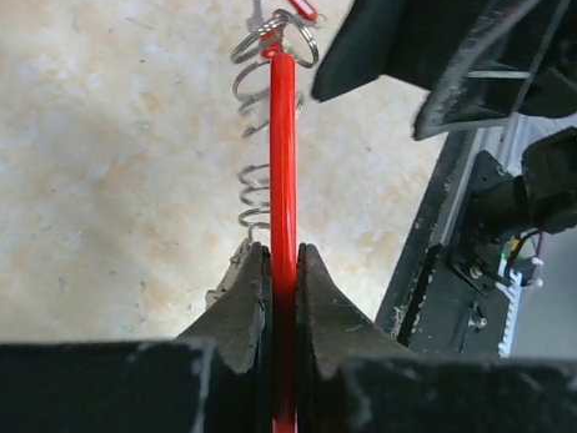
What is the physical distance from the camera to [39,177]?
0.330 m

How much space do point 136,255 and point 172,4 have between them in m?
0.243

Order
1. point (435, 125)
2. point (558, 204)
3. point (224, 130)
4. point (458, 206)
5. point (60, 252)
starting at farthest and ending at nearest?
point (458, 206)
point (558, 204)
point (224, 130)
point (60, 252)
point (435, 125)

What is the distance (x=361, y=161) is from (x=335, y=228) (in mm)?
92

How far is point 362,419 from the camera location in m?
0.033

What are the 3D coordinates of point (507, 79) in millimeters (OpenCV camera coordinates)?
(95, -60, 210)

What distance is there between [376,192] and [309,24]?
205 millimetres

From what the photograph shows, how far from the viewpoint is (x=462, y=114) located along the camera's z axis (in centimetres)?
19.9

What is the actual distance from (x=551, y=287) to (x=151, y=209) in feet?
1.703

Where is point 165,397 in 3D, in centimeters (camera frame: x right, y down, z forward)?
(-0.8, 1.2, 3.3)

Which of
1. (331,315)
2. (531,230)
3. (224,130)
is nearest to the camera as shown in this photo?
(331,315)

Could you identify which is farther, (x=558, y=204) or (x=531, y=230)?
(x=531, y=230)

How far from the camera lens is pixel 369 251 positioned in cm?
47.6

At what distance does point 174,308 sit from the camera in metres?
0.353

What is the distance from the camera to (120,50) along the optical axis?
1.300 ft

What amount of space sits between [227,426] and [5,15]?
40.4 cm

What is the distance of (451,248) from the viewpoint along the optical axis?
534mm

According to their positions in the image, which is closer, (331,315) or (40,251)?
(331,315)

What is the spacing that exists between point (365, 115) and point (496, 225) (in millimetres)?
193

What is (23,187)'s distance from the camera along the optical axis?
0.322 meters

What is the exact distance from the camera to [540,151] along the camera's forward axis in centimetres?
49.6

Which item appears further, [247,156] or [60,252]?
[247,156]

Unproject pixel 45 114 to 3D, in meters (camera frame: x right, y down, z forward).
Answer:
(-0.175, -0.074, 0.345)
